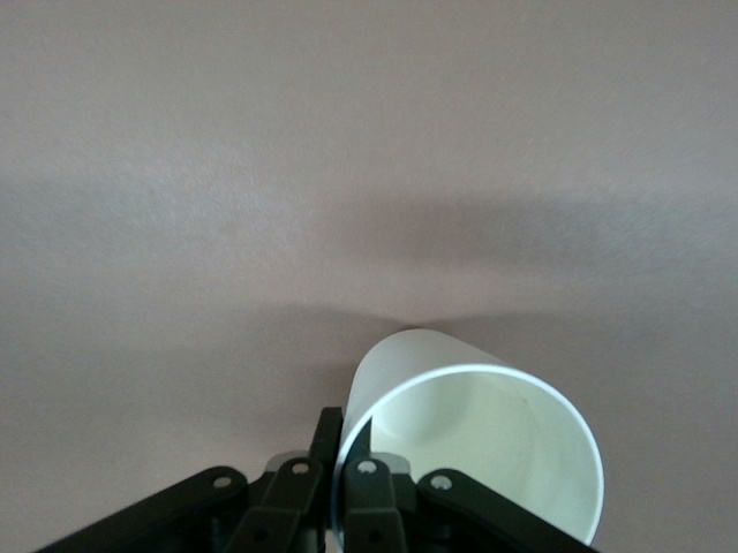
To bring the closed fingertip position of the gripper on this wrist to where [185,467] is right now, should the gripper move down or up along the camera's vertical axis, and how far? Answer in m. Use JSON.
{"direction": "down", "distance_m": 0.032}

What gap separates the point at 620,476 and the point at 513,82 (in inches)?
7.87

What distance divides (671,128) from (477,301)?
0.385 feet

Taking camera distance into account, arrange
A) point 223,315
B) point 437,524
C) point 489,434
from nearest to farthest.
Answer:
point 437,524, point 489,434, point 223,315

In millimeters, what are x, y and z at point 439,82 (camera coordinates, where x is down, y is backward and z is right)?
(-89, -199, 30)

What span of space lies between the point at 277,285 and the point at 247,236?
26 millimetres

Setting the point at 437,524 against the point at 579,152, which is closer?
the point at 437,524

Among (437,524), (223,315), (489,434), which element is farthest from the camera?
(223,315)

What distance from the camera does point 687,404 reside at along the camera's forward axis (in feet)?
0.719

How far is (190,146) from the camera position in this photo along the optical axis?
0.203m

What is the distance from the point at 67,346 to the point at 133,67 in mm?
135

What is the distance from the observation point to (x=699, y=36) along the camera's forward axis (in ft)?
0.643

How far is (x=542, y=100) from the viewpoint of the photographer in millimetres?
200

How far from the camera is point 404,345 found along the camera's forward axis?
18.5 centimetres

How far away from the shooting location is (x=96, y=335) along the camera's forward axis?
21.5 centimetres

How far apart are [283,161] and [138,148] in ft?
0.218

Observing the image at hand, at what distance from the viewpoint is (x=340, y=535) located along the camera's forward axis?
11.6 cm

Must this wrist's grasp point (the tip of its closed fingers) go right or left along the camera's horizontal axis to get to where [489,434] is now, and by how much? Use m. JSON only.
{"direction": "right", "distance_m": 0.061}

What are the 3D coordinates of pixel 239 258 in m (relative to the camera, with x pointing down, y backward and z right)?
(-0.011, -0.210, -0.063)

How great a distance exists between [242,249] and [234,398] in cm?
7.3

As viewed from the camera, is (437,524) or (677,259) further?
(677,259)

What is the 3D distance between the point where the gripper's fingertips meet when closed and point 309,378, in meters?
0.059

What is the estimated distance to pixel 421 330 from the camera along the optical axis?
213 millimetres

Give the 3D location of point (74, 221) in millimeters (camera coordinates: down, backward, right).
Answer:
(-28, -208, -140)

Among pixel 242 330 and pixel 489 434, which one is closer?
pixel 489 434

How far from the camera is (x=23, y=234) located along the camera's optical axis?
0.209 metres

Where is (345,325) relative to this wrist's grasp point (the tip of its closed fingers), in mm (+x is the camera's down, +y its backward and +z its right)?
(-41, -50, -3)
